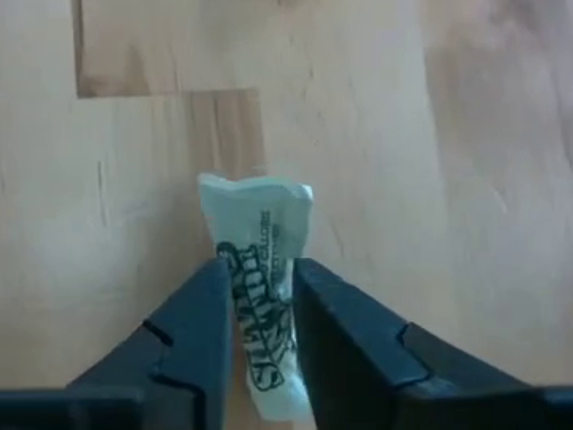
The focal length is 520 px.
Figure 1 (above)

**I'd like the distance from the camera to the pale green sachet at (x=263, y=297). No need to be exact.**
Approx. 11 cm

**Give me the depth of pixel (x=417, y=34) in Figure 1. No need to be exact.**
Approx. 14 cm

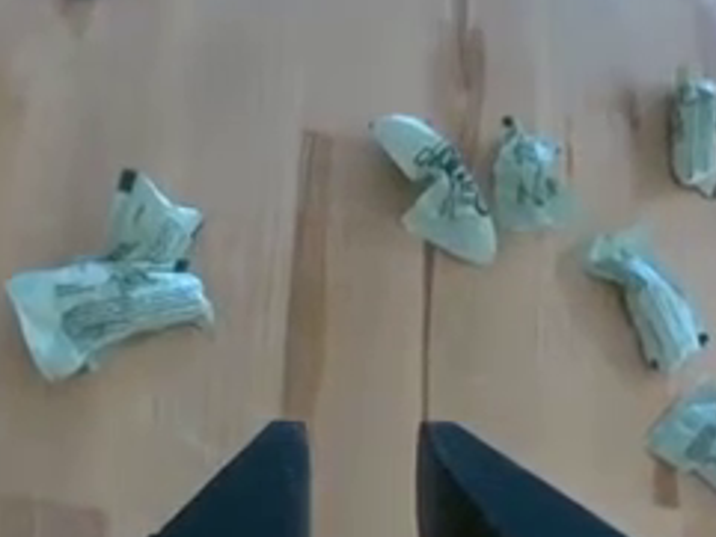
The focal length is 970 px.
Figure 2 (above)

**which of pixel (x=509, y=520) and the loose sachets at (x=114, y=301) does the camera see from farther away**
The loose sachets at (x=114, y=301)

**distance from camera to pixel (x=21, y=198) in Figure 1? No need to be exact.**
Approx. 11 cm

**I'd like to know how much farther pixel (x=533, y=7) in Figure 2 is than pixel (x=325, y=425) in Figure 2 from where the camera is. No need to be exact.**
Approx. 11 cm

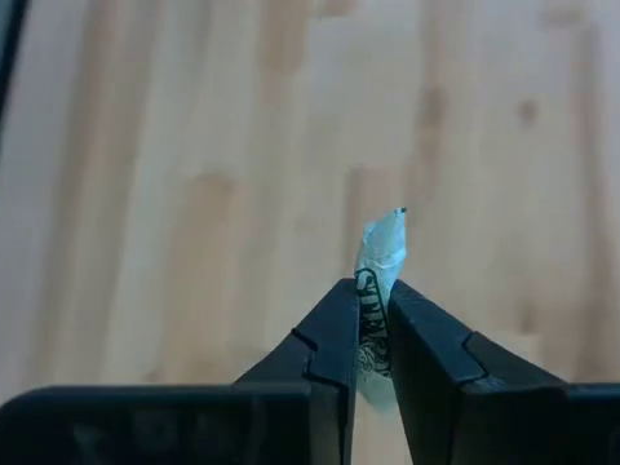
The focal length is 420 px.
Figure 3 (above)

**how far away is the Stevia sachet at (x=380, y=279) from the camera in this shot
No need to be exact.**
Approx. 10 cm

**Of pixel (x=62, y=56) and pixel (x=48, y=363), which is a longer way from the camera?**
Pixel (x=62, y=56)

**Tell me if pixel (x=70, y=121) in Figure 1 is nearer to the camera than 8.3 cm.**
No

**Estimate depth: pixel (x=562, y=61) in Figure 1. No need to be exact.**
Approx. 14 cm

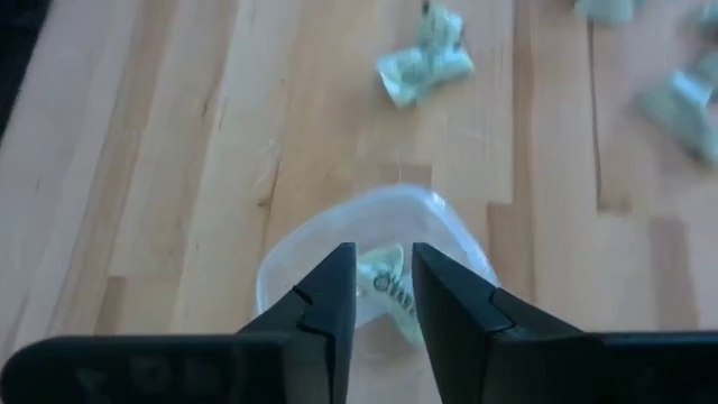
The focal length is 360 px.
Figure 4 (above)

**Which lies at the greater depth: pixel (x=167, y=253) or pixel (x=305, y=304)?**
Pixel (x=167, y=253)

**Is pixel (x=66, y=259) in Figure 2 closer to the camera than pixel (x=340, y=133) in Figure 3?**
Yes

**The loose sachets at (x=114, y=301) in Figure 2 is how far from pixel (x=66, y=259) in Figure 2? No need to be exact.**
Approx. 3 cm

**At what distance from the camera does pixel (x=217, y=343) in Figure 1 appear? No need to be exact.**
Approx. 7 cm

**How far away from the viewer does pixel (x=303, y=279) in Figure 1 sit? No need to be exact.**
Approx. 10 cm

